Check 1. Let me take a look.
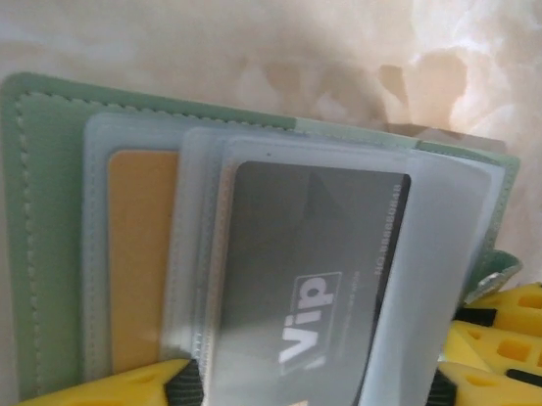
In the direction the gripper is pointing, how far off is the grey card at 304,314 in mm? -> 18 millimetres
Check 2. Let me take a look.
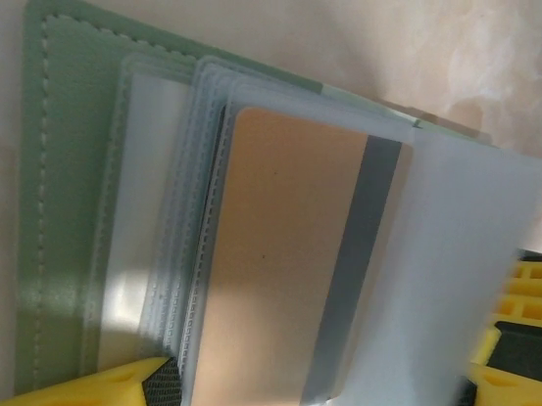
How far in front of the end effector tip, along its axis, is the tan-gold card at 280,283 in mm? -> 18 millimetres
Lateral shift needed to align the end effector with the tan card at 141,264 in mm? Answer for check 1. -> 35 millimetres to the left
